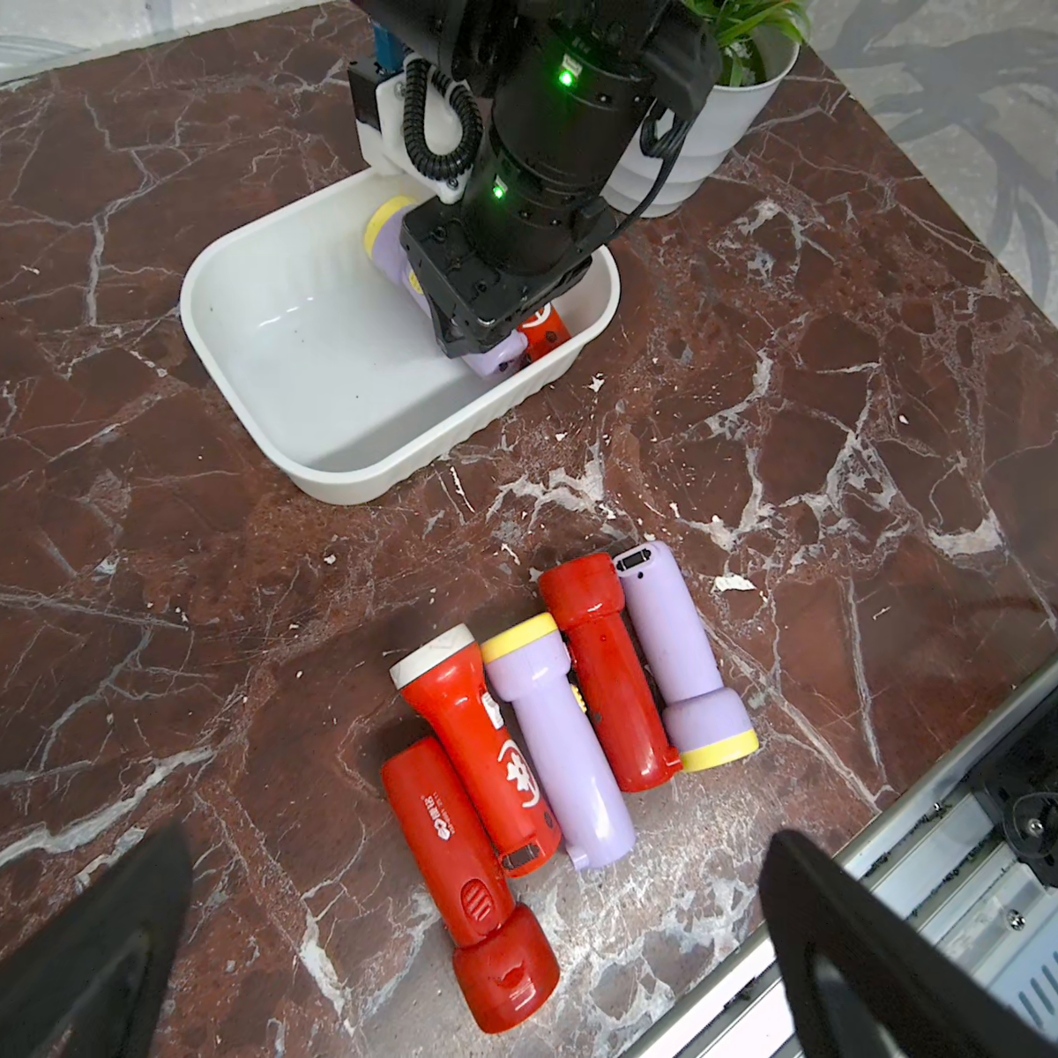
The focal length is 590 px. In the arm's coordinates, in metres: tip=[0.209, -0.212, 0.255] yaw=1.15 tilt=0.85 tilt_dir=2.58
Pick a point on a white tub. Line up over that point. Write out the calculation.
White tub: at (271, 366)
Going straight down, the gripper lands at: (404, 800)
Gap right in the picture ≈ -0.095 m
Gap up in the picture ≈ 0.244 m
Picture right, in the arm's axes = (cos(yaw), sin(yaw)) = (cos(1.15), sin(1.15)) = (0.408, 0.913)
Picture up, in the arm's axes = (-sin(yaw), cos(yaw)) = (-0.913, 0.408)
Move = gap right · picture right + gap up · picture up = -0.095 · (0.408, 0.913) + 0.244 · (-0.913, 0.408) = (-0.262, 0.013) m
New position = tip + move = (0.209, -0.212) + (-0.262, 0.013) = (-0.053, -0.199) m
Distance to move = √((-0.262)² + 0.013²) = 0.262 m
Already lined up (within 0.02 m)? 0.262 ≥ 0.02, so no
